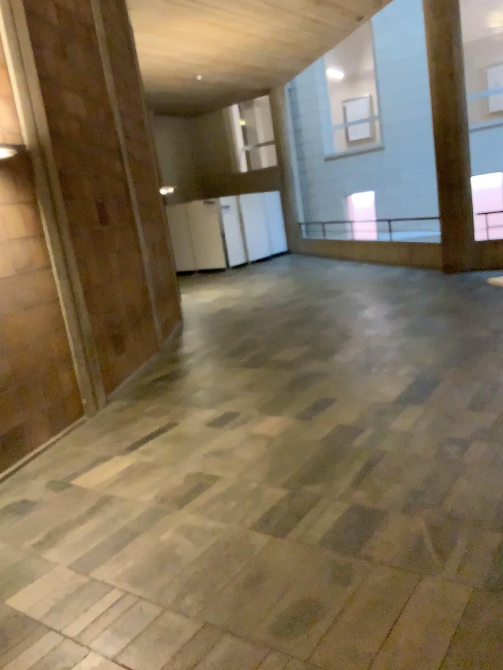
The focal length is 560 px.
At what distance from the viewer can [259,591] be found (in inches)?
91.5

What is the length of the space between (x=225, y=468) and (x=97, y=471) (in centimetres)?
88

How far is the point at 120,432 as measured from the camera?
14.3ft

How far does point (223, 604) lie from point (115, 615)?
447 mm

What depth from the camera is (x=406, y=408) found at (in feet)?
13.1

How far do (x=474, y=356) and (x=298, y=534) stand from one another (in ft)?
9.46

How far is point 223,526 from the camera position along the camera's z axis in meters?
2.84

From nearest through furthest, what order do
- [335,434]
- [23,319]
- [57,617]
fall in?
[57,617] → [335,434] → [23,319]

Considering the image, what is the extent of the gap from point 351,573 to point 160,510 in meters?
1.18

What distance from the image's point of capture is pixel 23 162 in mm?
4227

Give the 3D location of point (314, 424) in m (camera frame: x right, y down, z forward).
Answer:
(0.44, 0.64, 3.97)

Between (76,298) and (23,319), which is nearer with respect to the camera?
(23,319)

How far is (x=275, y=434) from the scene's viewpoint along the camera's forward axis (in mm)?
3895

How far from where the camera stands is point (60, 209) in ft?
15.1

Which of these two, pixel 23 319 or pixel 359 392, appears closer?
pixel 23 319

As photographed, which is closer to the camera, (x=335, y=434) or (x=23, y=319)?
(x=335, y=434)

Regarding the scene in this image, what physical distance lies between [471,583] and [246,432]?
80.5 inches

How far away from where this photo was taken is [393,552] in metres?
2.44

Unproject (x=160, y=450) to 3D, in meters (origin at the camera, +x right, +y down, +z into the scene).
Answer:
(-0.64, 0.81, 3.91)

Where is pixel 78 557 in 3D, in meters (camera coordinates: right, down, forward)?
(-0.85, 1.09, 2.75)

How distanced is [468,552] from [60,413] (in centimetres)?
319

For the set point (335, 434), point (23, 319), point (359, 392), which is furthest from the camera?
point (359, 392)

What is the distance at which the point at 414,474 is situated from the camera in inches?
121
